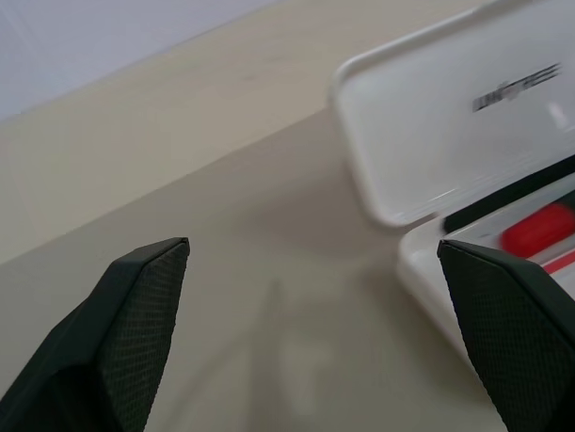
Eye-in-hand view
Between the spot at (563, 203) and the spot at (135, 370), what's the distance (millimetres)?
197
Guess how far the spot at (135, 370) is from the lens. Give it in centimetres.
6.7
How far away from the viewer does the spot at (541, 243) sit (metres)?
0.169
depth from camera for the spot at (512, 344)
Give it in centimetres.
7.1
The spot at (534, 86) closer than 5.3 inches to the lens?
no
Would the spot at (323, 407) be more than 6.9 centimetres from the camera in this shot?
yes
